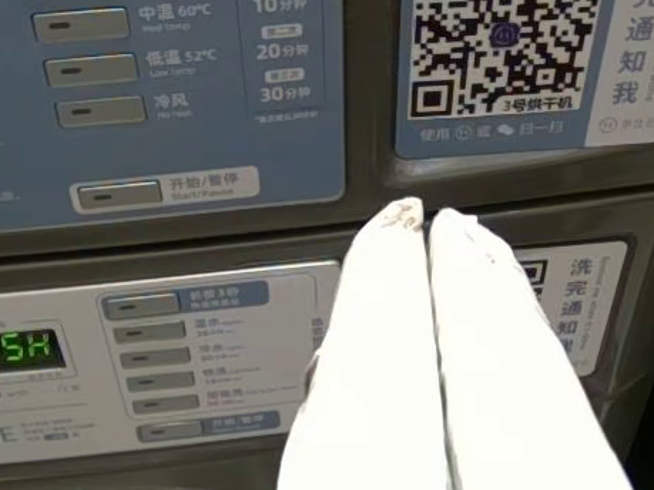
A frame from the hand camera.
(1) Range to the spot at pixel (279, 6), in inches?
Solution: 11.5 in
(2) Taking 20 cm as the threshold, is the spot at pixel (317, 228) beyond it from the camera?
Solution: yes
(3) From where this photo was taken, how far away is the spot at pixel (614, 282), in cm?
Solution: 41.0 cm
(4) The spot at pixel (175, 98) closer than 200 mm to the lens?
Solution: no
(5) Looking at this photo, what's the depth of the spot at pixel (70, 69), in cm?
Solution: 29.8 cm
